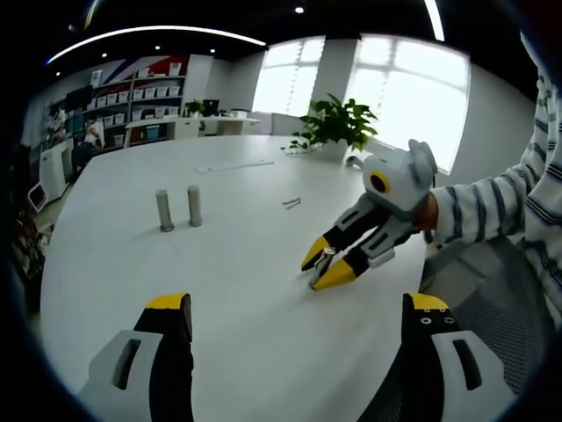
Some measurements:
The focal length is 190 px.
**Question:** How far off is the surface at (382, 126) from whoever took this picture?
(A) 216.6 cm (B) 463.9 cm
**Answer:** (A)

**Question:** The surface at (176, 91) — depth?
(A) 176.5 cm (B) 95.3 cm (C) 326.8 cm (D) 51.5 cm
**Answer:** (C)

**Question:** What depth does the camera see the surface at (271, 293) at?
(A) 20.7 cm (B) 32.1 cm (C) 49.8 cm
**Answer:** (A)

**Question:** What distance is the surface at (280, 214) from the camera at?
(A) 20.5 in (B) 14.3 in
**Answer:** (B)

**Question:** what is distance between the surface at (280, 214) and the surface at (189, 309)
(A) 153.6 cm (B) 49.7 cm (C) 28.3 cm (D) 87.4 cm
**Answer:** (C)

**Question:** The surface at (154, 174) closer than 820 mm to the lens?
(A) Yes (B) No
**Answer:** (A)

